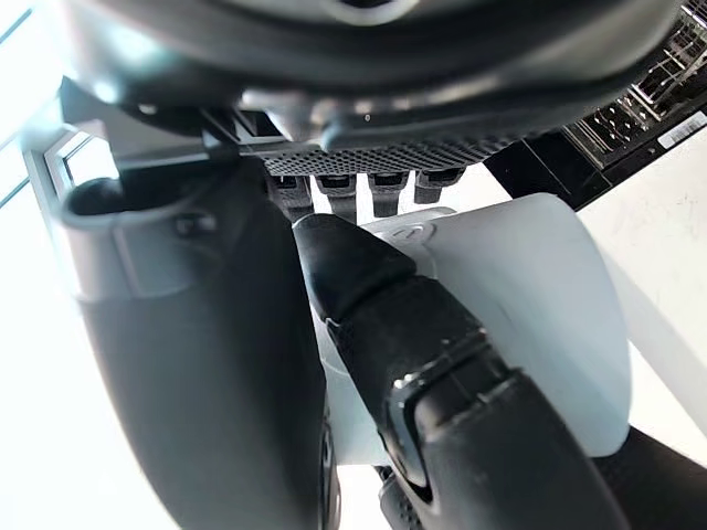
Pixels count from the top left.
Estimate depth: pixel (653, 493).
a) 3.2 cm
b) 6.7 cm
b
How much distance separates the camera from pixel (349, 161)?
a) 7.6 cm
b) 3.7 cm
a
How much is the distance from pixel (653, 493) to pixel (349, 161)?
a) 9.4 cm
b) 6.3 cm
a
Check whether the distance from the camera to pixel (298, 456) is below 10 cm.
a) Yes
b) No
a
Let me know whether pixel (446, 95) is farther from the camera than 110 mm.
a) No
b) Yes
a
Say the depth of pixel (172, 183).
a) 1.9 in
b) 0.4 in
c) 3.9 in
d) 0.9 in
a
